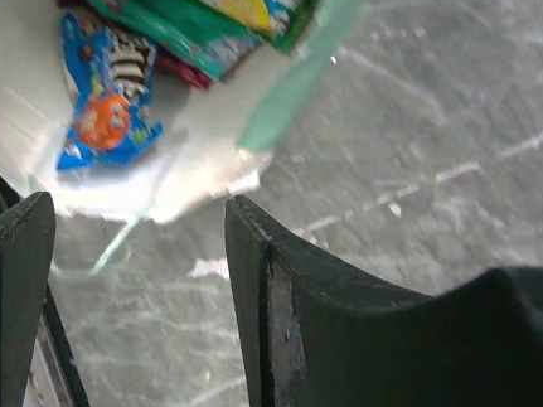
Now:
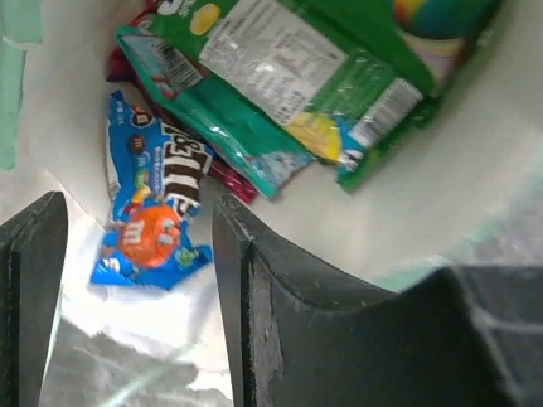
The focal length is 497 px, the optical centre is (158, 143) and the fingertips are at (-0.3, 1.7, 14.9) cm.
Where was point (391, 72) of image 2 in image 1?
out of view
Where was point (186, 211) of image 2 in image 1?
[133, 96]
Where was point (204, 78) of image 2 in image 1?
out of view
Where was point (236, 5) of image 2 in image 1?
out of view
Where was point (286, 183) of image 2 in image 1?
[236, 66]
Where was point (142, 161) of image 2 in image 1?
[94, 65]
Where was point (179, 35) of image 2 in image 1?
out of view
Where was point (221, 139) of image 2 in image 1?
[166, 35]
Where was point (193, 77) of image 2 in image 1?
out of view
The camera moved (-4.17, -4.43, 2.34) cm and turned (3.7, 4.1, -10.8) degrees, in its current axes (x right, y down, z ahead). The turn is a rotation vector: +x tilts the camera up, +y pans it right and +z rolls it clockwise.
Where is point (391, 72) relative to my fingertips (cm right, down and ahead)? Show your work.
Match in image 1: out of view, so can't triangulate
Estimated depth ≈ 24.3 cm
Right of the camera = (x − centre x) × depth ÷ focal length = (391 − 158) × 24.3 ÷ 497 = 11.4 cm
Down from the camera = (y − centre y) × depth ÷ focal length = (72 − 143) × 24.3 ÷ 497 = -3.5 cm
From the fingertips = (right, down, depth) − fingertips = (11.4, -3.5, 24.3) − (-0.3, 1.7, 14.9) = (11.7, -5.2, 9.4) cm
Between the fingers? no
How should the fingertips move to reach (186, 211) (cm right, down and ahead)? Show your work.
Match in image 1: (133, 96)
Lens distortion: small
Corrected for the turn = (133, 96) rotated by (-3.7, -4.1, 10.8) degrees = (104, 121)
Parallax in y = 121 − 211 = -90 px
Pixels from centre = 121 − 143 = -22 px
Depth = (focal length × move down − pixels from centre × move ahead) ÷ parallax = (497 × (-4.43) − (-22) × 2.34) ÷ (-90) = (-2201.71 − (-51.48)) ÷ (-90) = -2150.23 ÷ (-90) = 23.9 cm
Right of the camera = (x − centre x) × depth ÷ focal length = (186 − 158) × 23.9 ÷ 497 = 1.3 cm
Down from the camera = (y − centre y) × depth ÷ focal length = (211 − 143) × 23.9 ÷ 497 = 3.3 cm
From the fingertips = (right, down, depth) − fingertips = (1.3, 3.3, 23.9) − (-0.3, 1.7, 14.9) = (1.6, 1.6, 9.0) cm
Between the fingers? no
